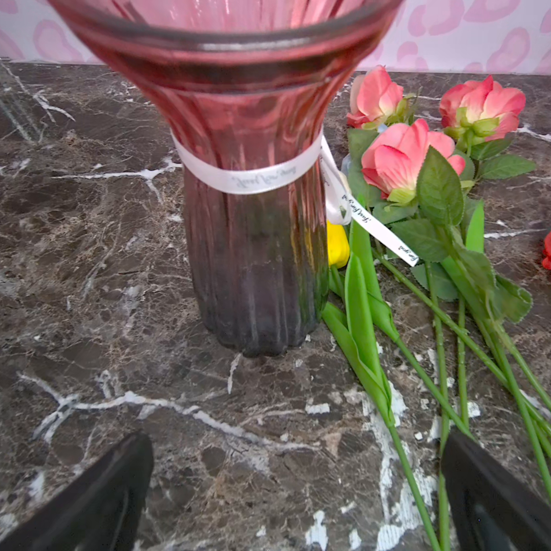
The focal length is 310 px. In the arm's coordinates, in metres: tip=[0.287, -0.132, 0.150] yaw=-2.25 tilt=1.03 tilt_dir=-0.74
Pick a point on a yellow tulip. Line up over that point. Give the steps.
Yellow tulip: at (338, 242)
Spot straight below the gripper: (274, 466)
Gap right in the picture ≈ 0.047 m
Gap up in the picture ≈ 0.155 m
Picture right, in the arm's axes = (cos(yaw), sin(yaw)) = (cos(-2.25), sin(-2.25)) = (-0.628, -0.778)
Picture up, in the arm's axes = (-sin(yaw), cos(yaw)) = (0.778, -0.628)
Move = gap right · picture right + gap up · picture up = 0.047 · (-0.628, -0.778) + 0.155 · (0.778, -0.628) = (0.091, -0.134) m
Goal = tip + move = (0.287, -0.132) + (0.091, -0.134) = (0.378, -0.266) m
Distance to move = √(0.091² + (-0.134)²) = 0.162 m
Lined up before the move (within 0.02 m)? 0.162 ≥ 0.02, so no
